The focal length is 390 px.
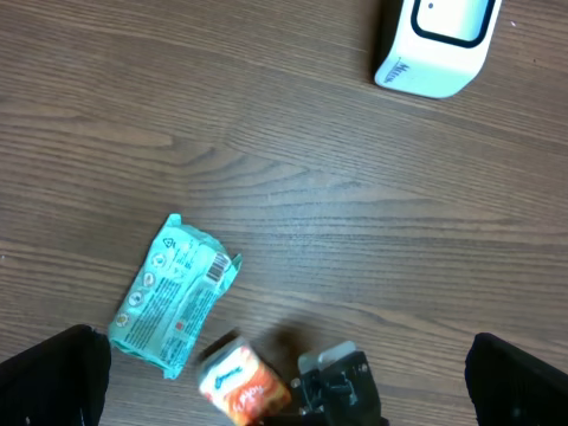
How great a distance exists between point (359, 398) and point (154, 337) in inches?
6.66

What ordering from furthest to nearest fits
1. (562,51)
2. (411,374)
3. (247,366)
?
(562,51) → (411,374) → (247,366)

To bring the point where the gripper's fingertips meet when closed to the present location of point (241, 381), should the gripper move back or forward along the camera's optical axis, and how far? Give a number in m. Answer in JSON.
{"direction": "forward", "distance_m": 0.232}

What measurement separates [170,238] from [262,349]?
134mm

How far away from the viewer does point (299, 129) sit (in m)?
0.377

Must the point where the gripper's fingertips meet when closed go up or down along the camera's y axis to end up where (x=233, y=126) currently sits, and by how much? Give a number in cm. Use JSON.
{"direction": "up", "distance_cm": 11.7}

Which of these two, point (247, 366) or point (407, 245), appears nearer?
point (247, 366)

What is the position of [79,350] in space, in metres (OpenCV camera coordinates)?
(-0.047, 0.031, 0.087)

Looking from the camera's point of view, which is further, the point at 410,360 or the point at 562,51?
the point at 562,51

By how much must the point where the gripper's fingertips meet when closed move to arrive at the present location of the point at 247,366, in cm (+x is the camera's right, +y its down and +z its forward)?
(-3.0, 9.8, 23.4)

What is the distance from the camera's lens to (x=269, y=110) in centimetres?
37.3

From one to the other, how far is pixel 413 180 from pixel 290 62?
172 mm

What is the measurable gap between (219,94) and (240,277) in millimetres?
175

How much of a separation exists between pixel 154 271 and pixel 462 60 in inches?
12.88

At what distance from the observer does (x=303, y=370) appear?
0.883 feet

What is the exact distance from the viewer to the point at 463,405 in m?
0.391

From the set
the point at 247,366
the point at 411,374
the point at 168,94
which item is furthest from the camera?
the point at 411,374

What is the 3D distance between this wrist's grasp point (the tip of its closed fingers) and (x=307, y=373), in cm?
18.7

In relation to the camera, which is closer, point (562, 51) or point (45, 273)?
point (45, 273)

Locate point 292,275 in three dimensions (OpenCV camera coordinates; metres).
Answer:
(0.008, 0.059, 0.369)

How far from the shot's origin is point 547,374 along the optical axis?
0.231 feet

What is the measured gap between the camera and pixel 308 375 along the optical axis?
0.264 metres

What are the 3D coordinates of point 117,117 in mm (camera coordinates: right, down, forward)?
(-152, -87, 349)

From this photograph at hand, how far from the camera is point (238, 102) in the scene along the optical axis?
369mm

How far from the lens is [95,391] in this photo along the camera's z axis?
0.319 ft

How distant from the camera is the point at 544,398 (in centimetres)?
6.8

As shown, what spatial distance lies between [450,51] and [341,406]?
0.303 meters
